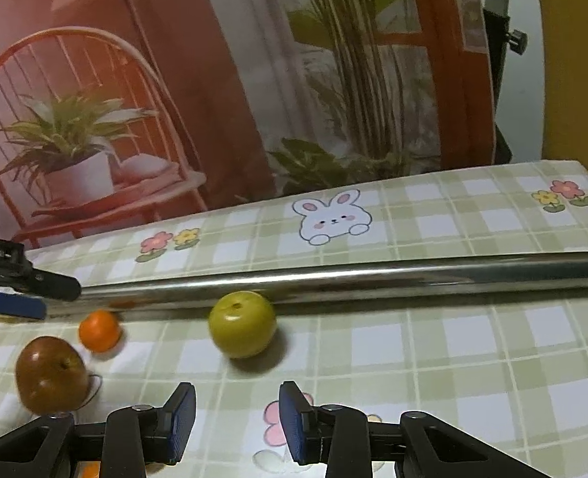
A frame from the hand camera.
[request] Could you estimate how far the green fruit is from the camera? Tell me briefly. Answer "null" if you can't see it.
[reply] About 245 millimeters from the camera.
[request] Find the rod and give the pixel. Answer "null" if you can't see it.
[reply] column 406, row 274
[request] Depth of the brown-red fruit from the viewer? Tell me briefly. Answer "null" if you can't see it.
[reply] Somewhere near 228 millimeters.
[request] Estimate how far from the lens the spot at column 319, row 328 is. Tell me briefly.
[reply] Depth: 273 millimeters.
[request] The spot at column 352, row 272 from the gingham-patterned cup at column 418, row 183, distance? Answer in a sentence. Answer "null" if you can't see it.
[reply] null
